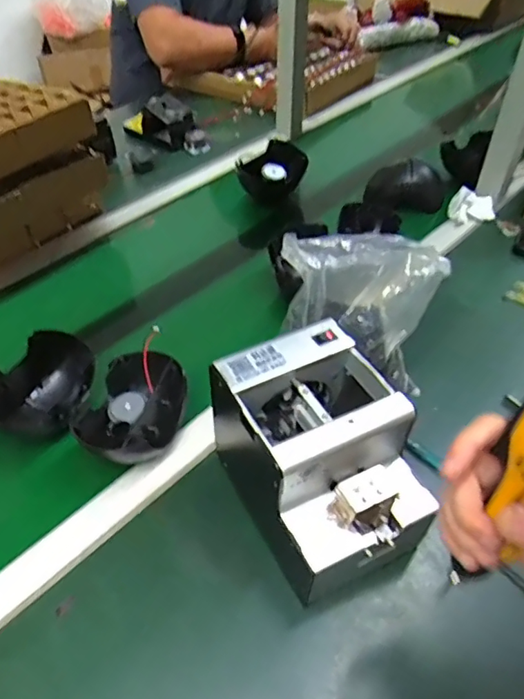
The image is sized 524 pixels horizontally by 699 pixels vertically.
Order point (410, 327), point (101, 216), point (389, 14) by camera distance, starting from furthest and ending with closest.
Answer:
1. point (389, 14)
2. point (101, 216)
3. point (410, 327)

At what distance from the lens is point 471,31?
75.70 inches

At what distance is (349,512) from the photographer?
15.82 inches

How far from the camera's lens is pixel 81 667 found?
0.414 metres

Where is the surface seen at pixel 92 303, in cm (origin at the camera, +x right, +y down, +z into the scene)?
(-32.5, -8.6, 100.1)

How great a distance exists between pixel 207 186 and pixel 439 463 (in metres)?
0.623

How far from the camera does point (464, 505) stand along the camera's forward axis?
0.299 metres

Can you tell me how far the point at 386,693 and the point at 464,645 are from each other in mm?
80

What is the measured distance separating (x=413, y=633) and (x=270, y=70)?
122.0 centimetres

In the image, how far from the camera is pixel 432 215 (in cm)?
95.5

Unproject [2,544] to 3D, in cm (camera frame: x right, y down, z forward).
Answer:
(-34.3, 25.8, 65.9)

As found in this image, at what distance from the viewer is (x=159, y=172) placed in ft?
3.526

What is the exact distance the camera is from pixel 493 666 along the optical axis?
1.348 feet

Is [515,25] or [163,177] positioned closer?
[163,177]

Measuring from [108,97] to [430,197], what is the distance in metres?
1.192

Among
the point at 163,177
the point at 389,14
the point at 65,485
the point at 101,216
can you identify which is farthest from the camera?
the point at 389,14

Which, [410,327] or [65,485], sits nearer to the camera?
[410,327]

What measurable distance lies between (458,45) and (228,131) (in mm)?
1051

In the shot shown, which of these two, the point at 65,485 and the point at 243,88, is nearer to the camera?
the point at 65,485

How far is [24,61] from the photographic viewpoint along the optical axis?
88.34 inches

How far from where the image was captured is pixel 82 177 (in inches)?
31.41

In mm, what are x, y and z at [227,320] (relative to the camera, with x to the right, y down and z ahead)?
(-52, -41, 788)

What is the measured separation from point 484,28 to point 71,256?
5.712 ft
